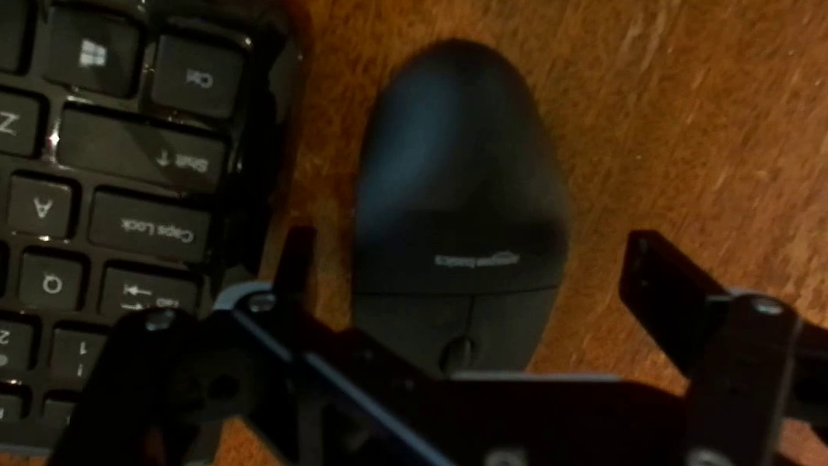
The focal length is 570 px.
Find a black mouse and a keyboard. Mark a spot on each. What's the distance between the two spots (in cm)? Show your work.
Black mouse: at (461, 188), depth ≈ 14.1 cm
Keyboard: at (81, 70), depth ≈ 12.9 cm
Offset in the image plane ≈ 9.2 cm
Depth offset = 14.1 - 12.9 = 1.2 cm
Total distance = √(offset in the image plane² + depth offset²) = √(9.2² + 1.2²) = 9.3 cm
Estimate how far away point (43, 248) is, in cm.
14.1
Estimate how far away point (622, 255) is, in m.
0.19
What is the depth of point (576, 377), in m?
0.10
